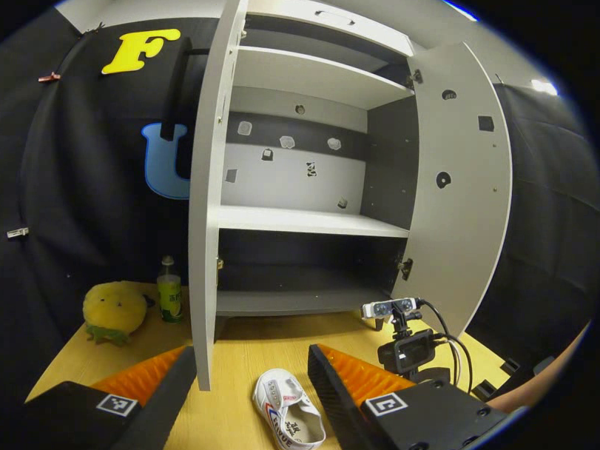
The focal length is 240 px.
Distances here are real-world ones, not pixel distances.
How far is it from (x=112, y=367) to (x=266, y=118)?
0.84 m

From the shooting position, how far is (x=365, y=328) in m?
0.61

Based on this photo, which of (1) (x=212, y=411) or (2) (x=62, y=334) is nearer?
(1) (x=212, y=411)

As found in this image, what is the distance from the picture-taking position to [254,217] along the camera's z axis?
49.7cm

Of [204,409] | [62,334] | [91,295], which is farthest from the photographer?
[62,334]

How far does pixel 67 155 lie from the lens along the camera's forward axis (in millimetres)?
483

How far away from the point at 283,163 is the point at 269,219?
281mm

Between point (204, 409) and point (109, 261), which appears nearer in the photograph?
point (204, 409)

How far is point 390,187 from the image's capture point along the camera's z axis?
650 millimetres

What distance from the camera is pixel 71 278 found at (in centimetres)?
55.6

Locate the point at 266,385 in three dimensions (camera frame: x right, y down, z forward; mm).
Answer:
(-42, 321, 324)

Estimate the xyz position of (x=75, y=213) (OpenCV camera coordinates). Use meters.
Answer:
(-0.770, -0.063, 0.544)

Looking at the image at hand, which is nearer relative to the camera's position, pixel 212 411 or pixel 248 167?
pixel 212 411

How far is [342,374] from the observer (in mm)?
105

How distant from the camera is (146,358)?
13.54 inches

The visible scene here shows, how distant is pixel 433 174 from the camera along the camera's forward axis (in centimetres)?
47.7

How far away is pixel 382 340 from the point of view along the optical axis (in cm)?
54.9

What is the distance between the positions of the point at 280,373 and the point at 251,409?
0.349ft

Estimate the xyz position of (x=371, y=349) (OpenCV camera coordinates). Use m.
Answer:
(0.202, 0.351, 0.509)

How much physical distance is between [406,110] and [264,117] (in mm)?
422

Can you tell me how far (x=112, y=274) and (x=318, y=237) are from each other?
2.492 feet

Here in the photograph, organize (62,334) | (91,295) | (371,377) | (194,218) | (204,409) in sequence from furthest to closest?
(62,334) > (91,295) > (204,409) > (194,218) > (371,377)

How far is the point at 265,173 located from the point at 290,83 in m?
0.33
